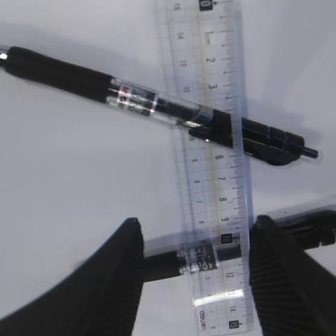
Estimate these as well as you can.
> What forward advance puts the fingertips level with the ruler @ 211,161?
39 mm
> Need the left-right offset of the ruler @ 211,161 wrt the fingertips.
8 mm to the right
